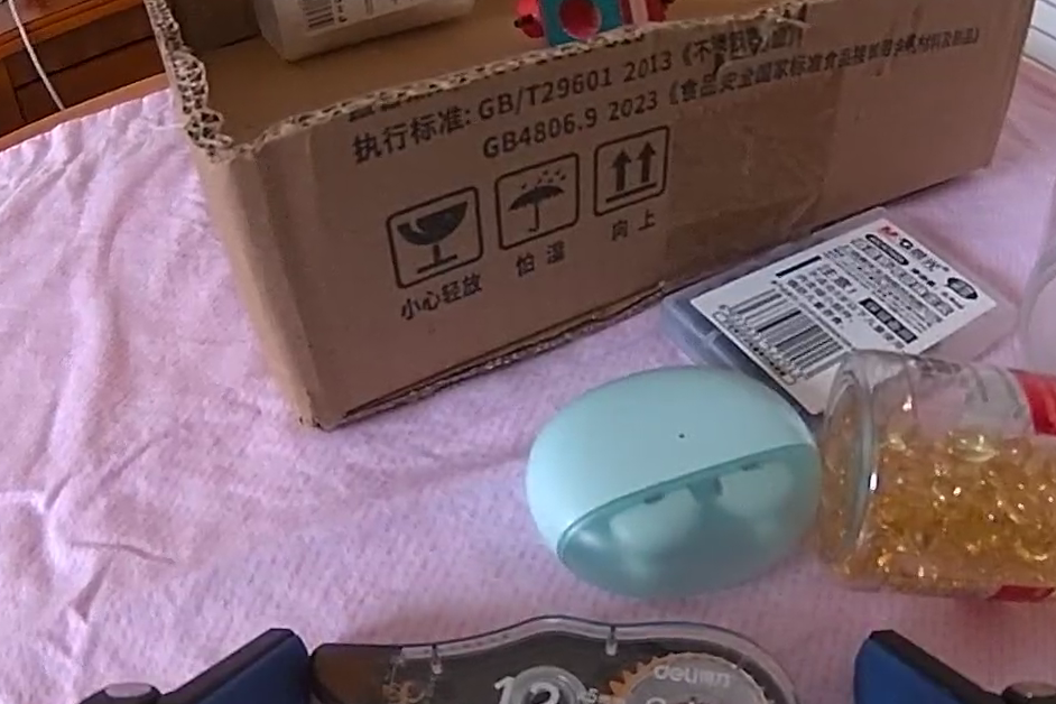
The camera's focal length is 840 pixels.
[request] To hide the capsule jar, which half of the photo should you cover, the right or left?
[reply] Right
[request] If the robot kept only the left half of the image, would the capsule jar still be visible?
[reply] No
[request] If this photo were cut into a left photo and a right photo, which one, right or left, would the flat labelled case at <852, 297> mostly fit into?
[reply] Right
